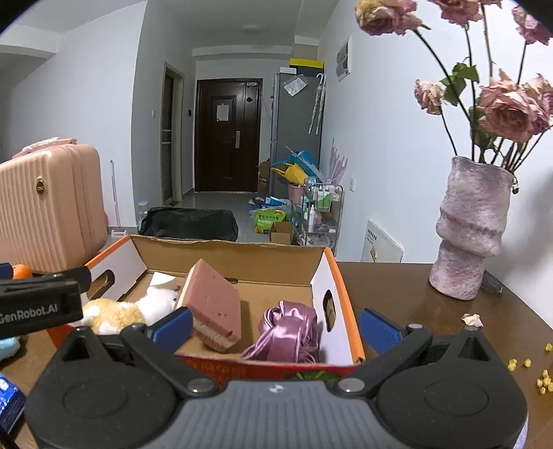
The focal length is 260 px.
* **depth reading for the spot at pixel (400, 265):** 486 millimeters.
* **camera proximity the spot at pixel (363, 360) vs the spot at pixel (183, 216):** The spot at pixel (363, 360).
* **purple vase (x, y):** (470, 227)
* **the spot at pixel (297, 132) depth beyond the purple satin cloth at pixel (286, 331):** 2409 millimeters.
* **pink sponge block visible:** Yes.
